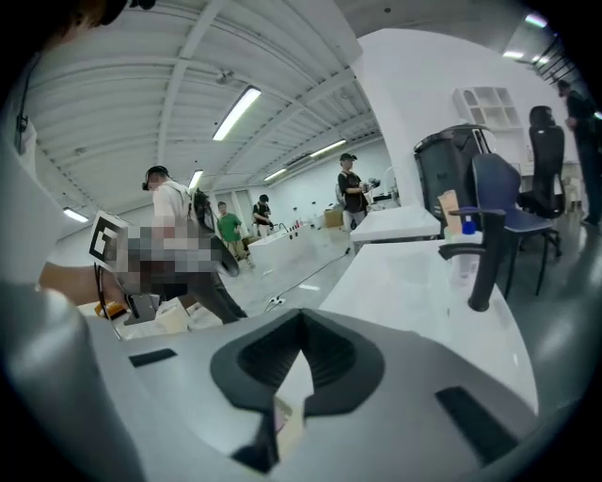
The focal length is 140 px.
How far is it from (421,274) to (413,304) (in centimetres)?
11.8

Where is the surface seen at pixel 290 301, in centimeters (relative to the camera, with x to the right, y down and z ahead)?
(-11.7, 75.1, 156.9)

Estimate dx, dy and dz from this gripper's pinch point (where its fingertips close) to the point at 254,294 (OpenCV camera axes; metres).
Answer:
(-0.660, 0.775, 1.826)

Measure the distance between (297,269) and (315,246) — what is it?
1142 mm

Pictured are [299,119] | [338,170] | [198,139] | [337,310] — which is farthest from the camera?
[338,170]

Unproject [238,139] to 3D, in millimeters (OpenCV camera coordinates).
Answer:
(-1338, -2115, 2575)

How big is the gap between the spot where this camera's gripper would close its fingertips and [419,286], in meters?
0.341

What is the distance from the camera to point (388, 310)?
0.820ft

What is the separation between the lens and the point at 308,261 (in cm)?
263.0

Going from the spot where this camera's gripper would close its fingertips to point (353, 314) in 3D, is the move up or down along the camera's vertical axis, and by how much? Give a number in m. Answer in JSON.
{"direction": "down", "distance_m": 0.115}

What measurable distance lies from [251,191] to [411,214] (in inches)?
208.40

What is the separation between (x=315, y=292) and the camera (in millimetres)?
1627

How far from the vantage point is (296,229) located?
316.2 cm

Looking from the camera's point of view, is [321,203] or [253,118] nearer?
[253,118]

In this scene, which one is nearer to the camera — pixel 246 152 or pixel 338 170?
pixel 246 152

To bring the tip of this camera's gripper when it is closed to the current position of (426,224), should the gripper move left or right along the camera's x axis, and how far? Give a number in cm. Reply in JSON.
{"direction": "right", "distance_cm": 61.1}

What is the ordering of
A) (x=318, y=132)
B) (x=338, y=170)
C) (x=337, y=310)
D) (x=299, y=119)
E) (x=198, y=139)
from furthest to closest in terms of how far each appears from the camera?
(x=338, y=170) → (x=318, y=132) → (x=299, y=119) → (x=198, y=139) → (x=337, y=310)

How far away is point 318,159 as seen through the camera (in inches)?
170.86

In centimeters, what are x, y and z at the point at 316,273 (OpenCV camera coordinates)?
(24.2, 53.8, 206.7)

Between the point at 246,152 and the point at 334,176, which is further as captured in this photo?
the point at 334,176

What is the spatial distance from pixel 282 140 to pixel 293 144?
0.484 metres

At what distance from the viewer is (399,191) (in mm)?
1317

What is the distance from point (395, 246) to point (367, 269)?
19.4cm

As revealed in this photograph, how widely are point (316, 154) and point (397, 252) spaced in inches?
172.55

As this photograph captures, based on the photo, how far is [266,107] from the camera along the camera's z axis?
189.3 cm

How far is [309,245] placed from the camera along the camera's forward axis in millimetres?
3423

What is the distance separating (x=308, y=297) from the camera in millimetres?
1553
